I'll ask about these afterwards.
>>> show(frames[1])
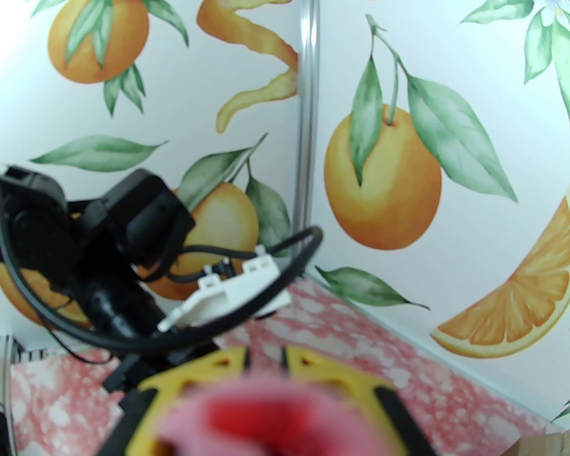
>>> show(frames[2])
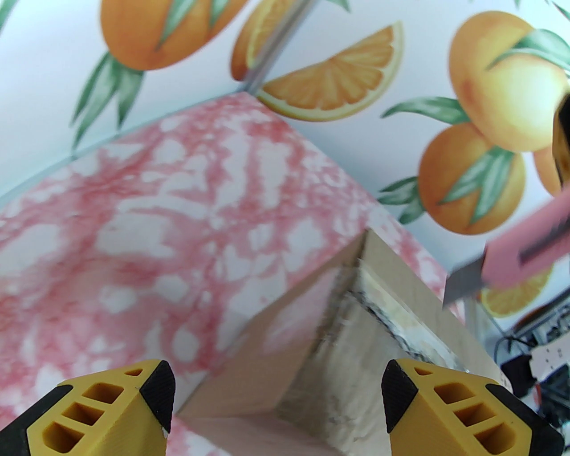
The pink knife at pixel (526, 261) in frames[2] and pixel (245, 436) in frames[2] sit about 151 mm from each other.
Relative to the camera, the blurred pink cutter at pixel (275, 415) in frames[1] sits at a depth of 52 mm.
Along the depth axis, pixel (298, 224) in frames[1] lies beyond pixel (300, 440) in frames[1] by 657 mm.
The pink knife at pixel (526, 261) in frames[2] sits 78 mm from the camera.
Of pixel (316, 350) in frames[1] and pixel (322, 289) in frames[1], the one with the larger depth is pixel (322, 289) in frames[1].
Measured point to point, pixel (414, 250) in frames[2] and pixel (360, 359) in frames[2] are 532 mm apart.
